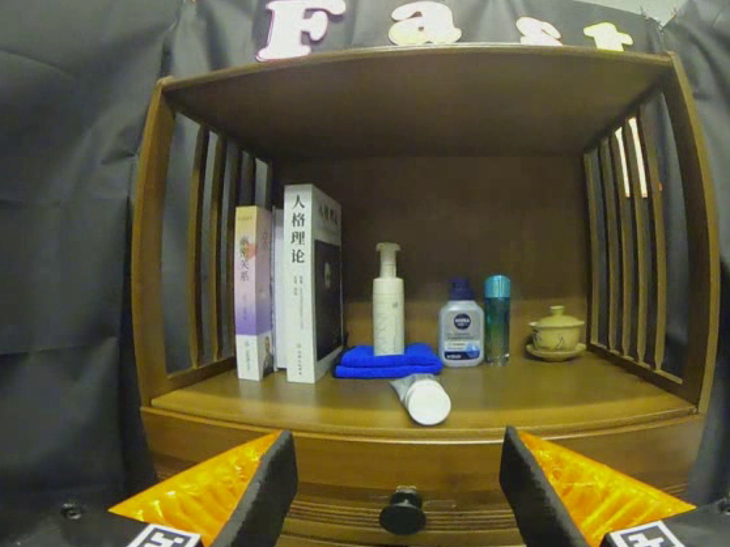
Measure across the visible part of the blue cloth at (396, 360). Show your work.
True size ≈ 13.3 cm
Endpoints: (336, 363), (439, 358)
Size in pixels = √((439 − 336)² + (363 − 358)²) = 103 px
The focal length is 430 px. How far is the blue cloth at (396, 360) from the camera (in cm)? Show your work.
Distance from the camera = focal length × true size / size in pixels = 430 × 13.3 / 103 = 55.5 cm
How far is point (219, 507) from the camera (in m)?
0.089
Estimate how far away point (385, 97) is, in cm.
46.9
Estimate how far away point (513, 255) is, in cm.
69.1
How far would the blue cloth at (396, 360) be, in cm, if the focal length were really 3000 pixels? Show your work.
Distance from the camera = focal length × true size / size in pixels = 3000 × 13.3 / 103 = 387.4 cm
